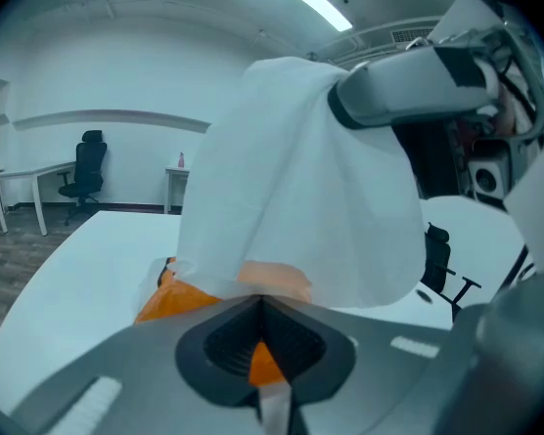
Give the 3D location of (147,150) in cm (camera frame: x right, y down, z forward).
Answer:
(-158.8, -90.6, 144.8)

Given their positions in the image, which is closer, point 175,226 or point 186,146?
point 175,226

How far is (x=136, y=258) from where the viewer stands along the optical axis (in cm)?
16.2

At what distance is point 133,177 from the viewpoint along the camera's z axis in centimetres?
146.4

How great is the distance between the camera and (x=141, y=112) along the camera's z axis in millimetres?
1208

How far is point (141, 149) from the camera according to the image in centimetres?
139.8

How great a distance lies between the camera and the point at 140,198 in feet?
5.270

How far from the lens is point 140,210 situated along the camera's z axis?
161.2 centimetres

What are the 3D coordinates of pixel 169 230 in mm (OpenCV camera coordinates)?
(-210, 25, 263)

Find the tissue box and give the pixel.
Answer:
(177, 294)

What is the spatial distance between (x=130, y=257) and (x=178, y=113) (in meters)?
2.101

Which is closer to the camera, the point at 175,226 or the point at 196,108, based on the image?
the point at 175,226

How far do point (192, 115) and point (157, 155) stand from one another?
0.698 meters

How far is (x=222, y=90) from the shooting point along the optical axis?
5.171 feet

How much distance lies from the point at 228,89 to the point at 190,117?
654mm

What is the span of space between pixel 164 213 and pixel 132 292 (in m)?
1.733

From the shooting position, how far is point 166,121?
1444 mm
